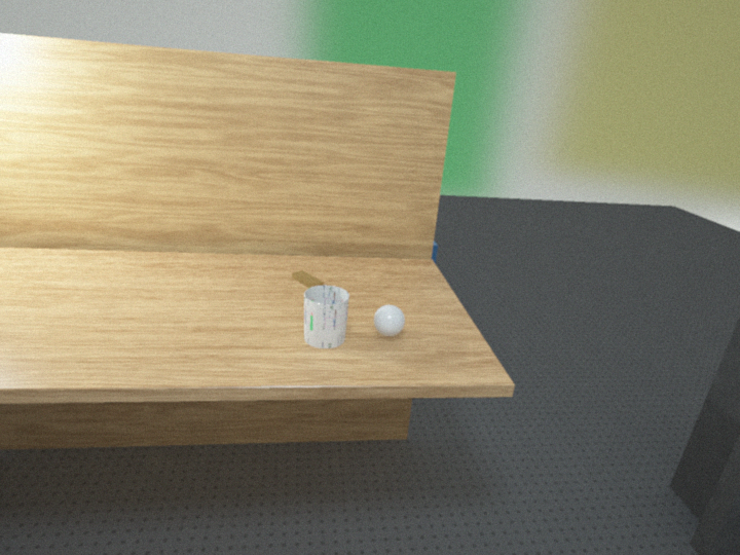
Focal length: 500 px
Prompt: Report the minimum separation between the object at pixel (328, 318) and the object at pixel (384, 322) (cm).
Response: 6.1 centimeters

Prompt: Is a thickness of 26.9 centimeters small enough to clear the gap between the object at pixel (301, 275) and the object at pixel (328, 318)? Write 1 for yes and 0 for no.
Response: 0

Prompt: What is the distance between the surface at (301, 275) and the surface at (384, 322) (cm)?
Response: 34.9 centimeters

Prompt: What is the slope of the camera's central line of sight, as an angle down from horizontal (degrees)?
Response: 23 deg

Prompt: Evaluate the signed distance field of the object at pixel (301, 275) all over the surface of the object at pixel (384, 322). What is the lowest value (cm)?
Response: 23.6 centimeters

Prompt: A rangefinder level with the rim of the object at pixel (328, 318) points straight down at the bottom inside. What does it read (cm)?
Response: 9.8 centimeters

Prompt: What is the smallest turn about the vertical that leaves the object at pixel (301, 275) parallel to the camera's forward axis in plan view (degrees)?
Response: 44 deg

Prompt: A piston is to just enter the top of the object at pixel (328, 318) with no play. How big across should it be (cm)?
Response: 8.8 centimeters

